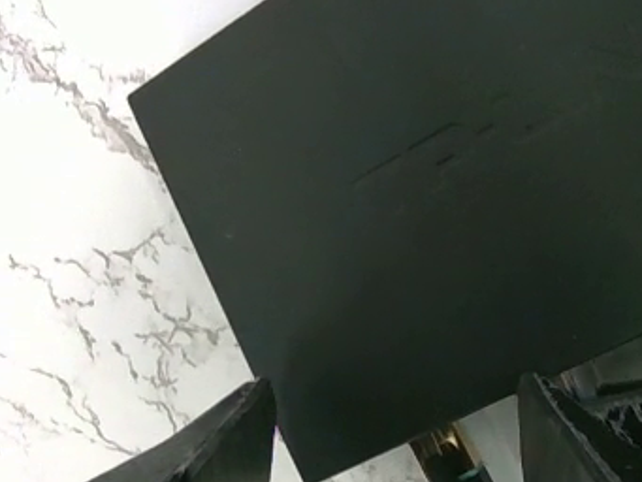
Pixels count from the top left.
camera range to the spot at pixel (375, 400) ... 15.4 centimeters
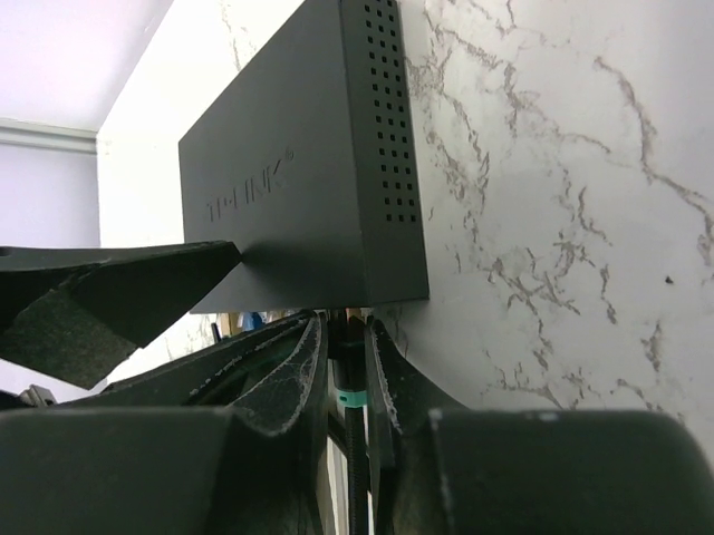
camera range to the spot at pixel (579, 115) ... 9.9 centimeters
